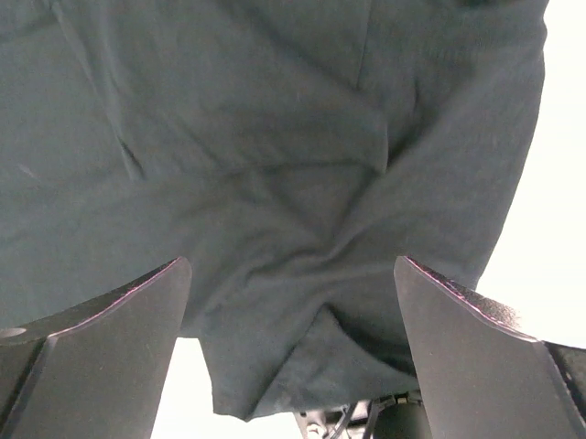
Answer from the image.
The z-distance from the camera to the spot at pixel (379, 387) is 30.2 cm.
As the crow flies, the spot at pixel (206, 235) to the spot at pixel (381, 101) is 16.4 cm.
Given the spot at pixel (206, 235) and the spot at pixel (381, 101), the farther one from the lens is the spot at pixel (206, 235).
The spot at pixel (410, 112) has a depth from the camera of 22.7 cm.
The distance from the camera to the spot at pixel (545, 71) comes out to 21.0 cm.
Measured point to point, the spot at pixel (410, 112) and the spot at pixel (379, 387) are 22.3 cm apart.
In camera coordinates, the spot at pixel (234, 68) has a depth of 23.9 cm.
